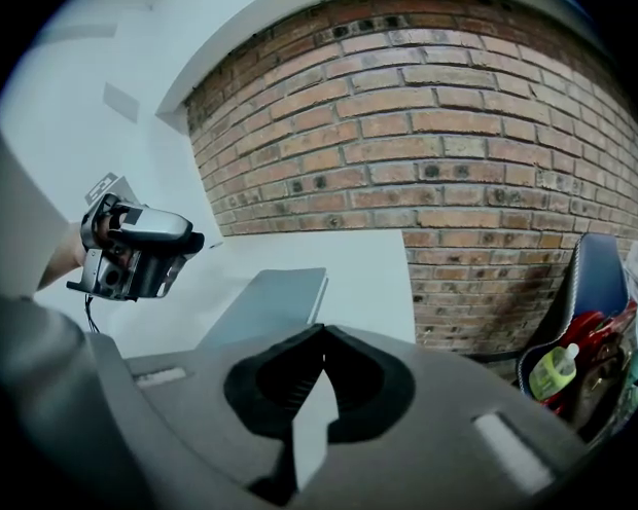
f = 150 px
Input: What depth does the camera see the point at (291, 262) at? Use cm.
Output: Around 35.8 centimeters.
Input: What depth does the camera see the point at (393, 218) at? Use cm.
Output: Around 39.4 centimeters.
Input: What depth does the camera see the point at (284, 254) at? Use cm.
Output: Around 40.3 centimeters.
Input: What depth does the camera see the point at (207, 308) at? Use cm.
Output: Around 25.8 centimeters.
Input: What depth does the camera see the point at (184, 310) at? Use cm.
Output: Around 26.3 centimeters.
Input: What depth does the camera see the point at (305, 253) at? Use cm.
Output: Around 38.6 centimeters.
